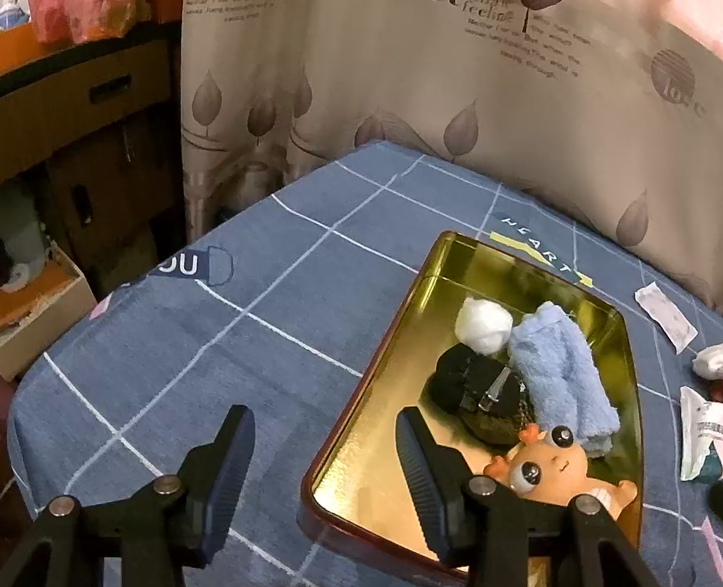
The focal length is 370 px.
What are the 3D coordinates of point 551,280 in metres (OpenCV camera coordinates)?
(0.154, -0.012, 0.269)

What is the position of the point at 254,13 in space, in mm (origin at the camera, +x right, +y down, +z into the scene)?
(-152, -444, 439)

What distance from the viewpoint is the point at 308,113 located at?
531 millimetres

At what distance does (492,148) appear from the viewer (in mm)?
477

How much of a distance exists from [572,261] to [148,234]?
2.829 ft

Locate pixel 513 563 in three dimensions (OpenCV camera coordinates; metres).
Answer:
(0.030, 0.049, 0.050)

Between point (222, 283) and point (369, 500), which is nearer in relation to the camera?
point (369, 500)

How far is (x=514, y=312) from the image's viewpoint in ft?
0.980

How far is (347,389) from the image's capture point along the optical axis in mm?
221

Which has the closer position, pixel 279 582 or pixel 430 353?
pixel 279 582

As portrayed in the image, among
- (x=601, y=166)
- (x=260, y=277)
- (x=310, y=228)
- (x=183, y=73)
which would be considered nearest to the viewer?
(x=260, y=277)

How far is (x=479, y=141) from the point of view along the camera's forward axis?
1.584ft

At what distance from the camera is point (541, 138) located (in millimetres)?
428

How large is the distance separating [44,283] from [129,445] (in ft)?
2.238

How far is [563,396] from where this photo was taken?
0.661ft

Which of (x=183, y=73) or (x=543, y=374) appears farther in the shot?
(x=183, y=73)

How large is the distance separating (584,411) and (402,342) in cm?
13.2

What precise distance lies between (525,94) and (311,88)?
0.309 m

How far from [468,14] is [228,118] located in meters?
0.413

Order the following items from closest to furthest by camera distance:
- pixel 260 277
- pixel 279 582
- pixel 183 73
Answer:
pixel 279 582 < pixel 260 277 < pixel 183 73

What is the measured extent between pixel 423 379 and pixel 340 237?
6.22 inches

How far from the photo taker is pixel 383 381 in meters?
0.225

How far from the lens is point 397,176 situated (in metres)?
0.457
